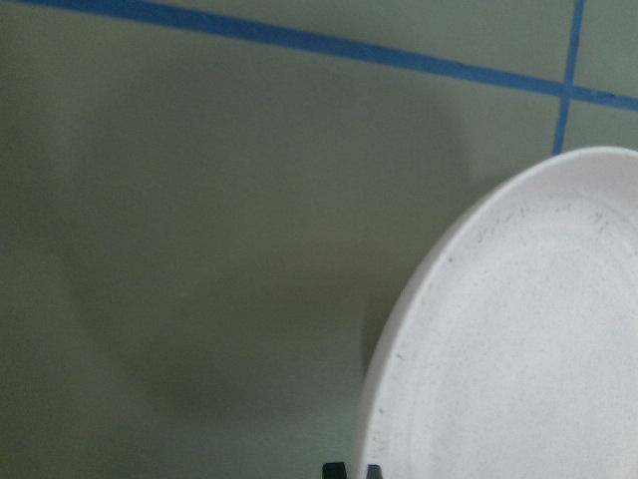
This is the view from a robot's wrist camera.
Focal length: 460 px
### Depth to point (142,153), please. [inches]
Approximately 8.6 in

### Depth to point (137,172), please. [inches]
Approximately 8.6 in

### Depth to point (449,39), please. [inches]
Approximately 10.9 in

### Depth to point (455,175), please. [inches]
Approximately 11.7 in

